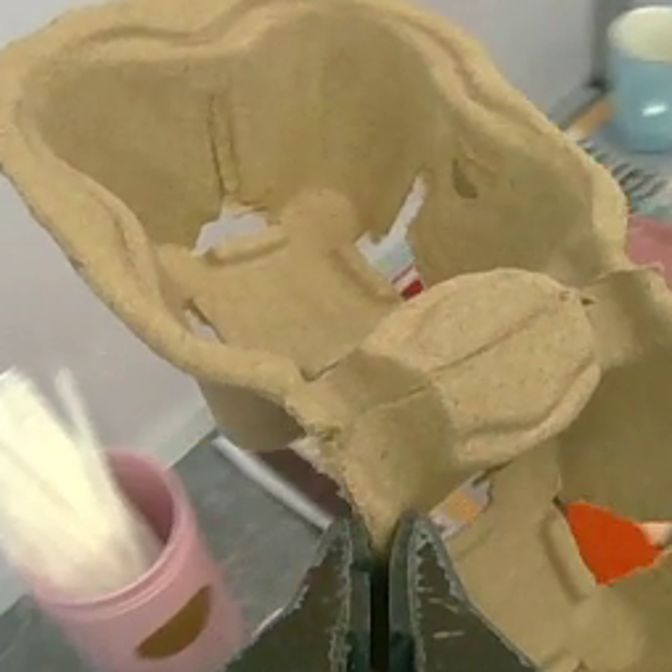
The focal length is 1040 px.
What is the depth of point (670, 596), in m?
0.209
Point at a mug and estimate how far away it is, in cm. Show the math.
Position in the image: (657, 41)
Edges: (661, 6), (661, 149)
Span in the image = 149 - 6 = 143 px
True span ≈ 12.5 cm
Distance = focal length * true span / span in the image = 1040 * 12.5 / 143 = 90.9 cm
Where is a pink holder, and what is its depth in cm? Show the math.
Position in the image: (157, 636)
Edges: (70, 642), (199, 532)
Span in the image = sqrt((199 - 70)^2 + (642 - 532)^2) = 170 px
True span ≈ 10.0 cm
Distance = focal length * true span / span in the image = 1040 * 10.0 / 170 = 61.2 cm
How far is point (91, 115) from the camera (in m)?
0.192
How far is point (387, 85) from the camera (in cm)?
21.1
